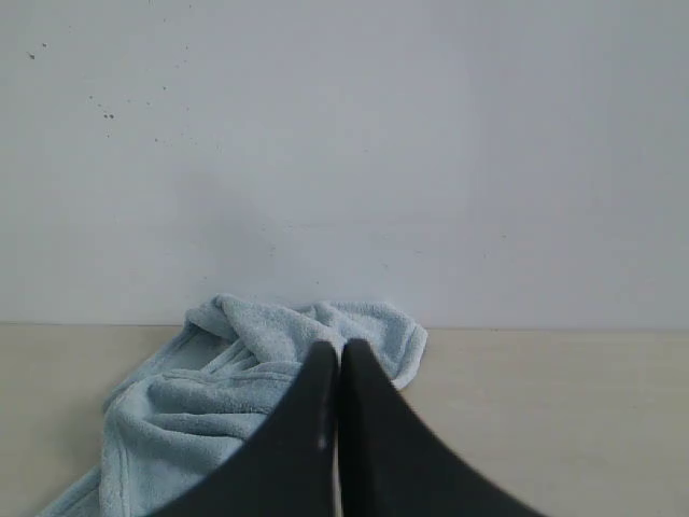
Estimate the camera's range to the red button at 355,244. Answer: not in view
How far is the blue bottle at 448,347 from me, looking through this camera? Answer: can't see any blue bottle
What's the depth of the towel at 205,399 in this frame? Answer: about 552 mm
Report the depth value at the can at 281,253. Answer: not in the image
